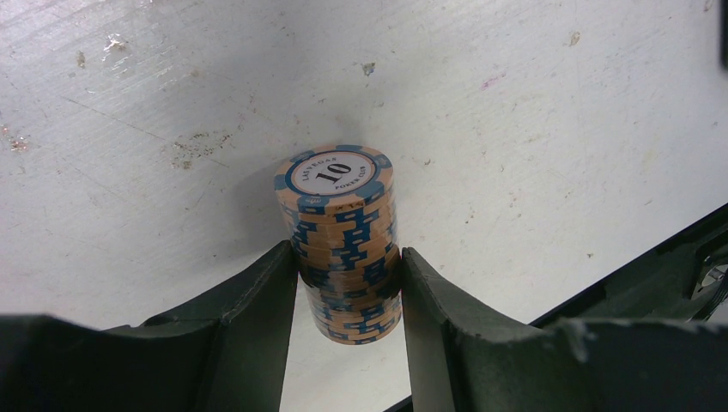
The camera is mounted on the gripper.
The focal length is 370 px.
Give me the difference in range between the spot at (x=589, y=246) and the spot at (x=344, y=24), the first being farther. Answer in cm. -> 12.6 cm
Depth reading at the spot at (x=611, y=113)? Answer in cm. -> 18.9 cm
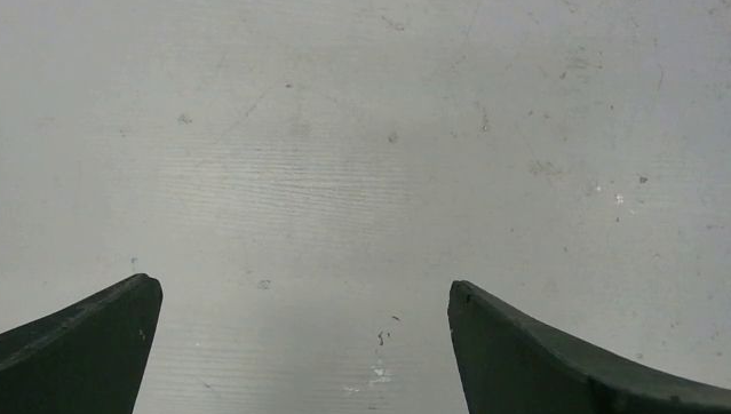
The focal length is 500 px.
Depth reading at the spot at (x=720, y=197)? Answer in cm. -> 34.7 cm
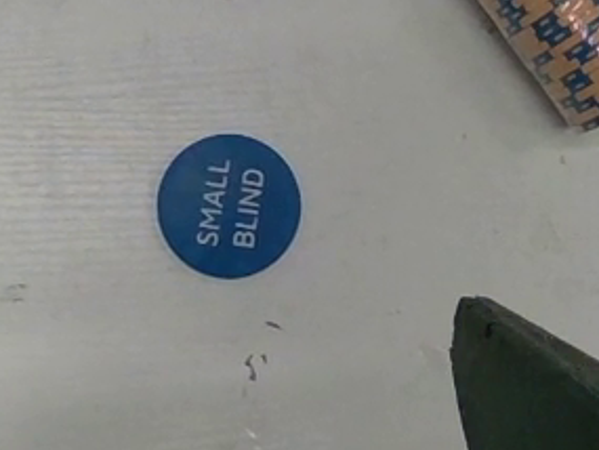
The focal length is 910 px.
Depth reading at the spot at (x=11, y=274)? Answer in cm. -> 29.6 cm
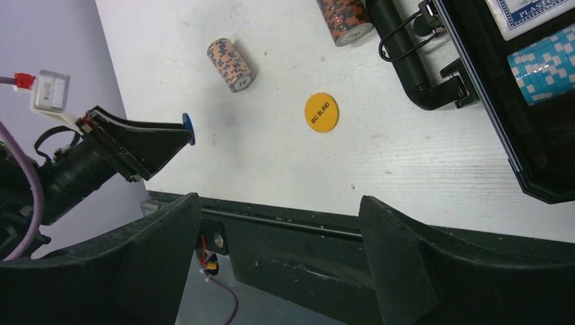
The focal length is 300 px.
Depth reading at the spot at (x=519, y=31)? Answer in cm. -> 20.4 cm
